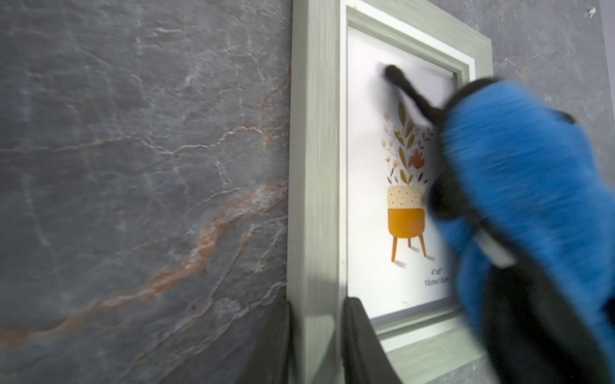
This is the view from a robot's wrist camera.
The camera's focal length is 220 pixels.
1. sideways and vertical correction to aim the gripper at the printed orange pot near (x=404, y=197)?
right: 59mm and up: 24mm
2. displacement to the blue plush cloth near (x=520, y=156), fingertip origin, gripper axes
right: 91mm, up: 58mm and forward: 26mm
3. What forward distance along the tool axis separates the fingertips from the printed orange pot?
53mm
